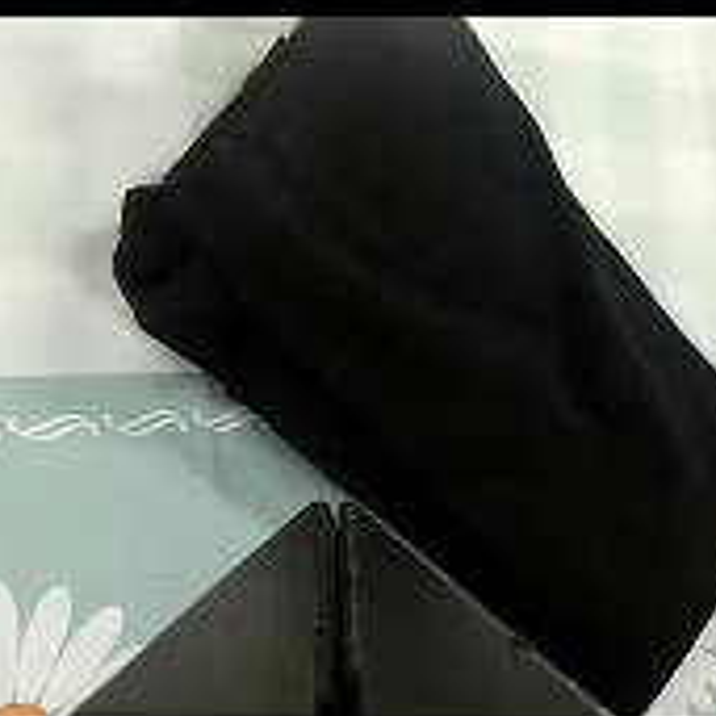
Question: So how far away from us is point (x=102, y=366) in this picture? (Unit: centimeters)
Answer: Around 36.3 cm.

Question: camera to point (x=701, y=228) distance pls
(Unit: centimeters)
Answer: Around 53.7 cm.

Question: Figure out the depth difference between point (x=625, y=667) and the closer point (x=27, y=378)
(Unit: centimeters)
Answer: Around 11.2 cm.

Question: Guess how far point (x=64, y=261) is from the lens. (Unit: centimeters)
Answer: Around 36.0 cm.

Question: I'd like to know which is nearer the camera: point (x=332, y=303) or point (x=35, y=362).
Answer: Point (x=35, y=362).

